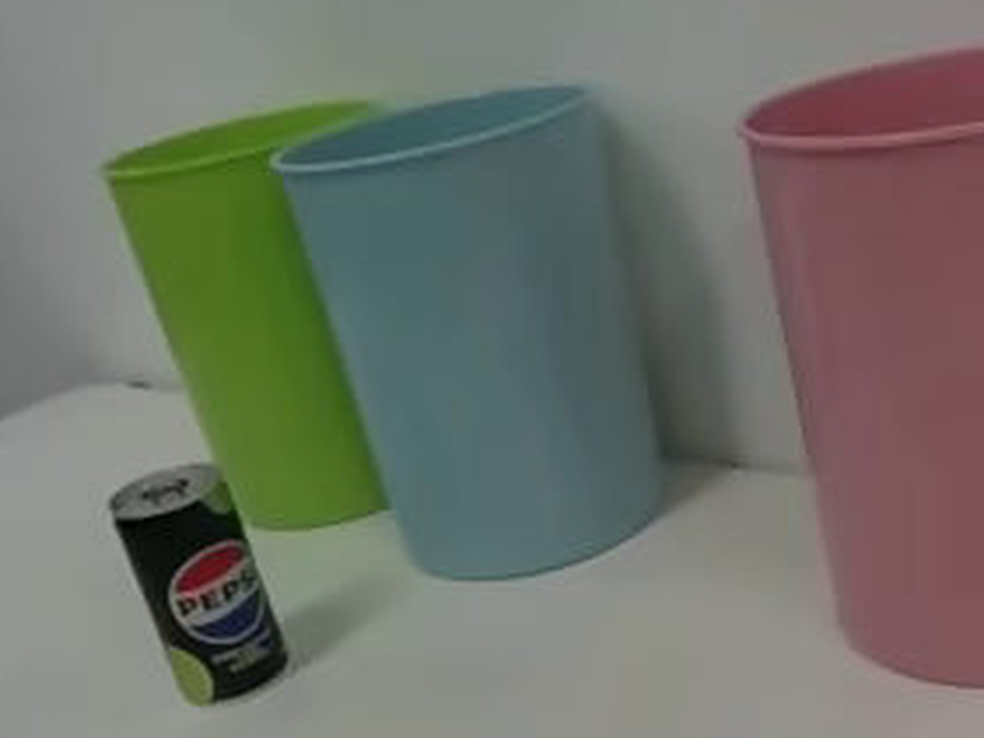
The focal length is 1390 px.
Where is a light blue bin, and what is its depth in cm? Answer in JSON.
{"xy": [477, 299], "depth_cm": 61.7}
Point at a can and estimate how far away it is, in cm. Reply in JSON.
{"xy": [211, 610], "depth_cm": 60.7}
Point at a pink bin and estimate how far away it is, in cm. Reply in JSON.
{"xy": [975, 309], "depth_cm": 44.3}
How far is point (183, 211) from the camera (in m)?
0.715
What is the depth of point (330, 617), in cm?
69.0
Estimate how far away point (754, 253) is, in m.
0.685
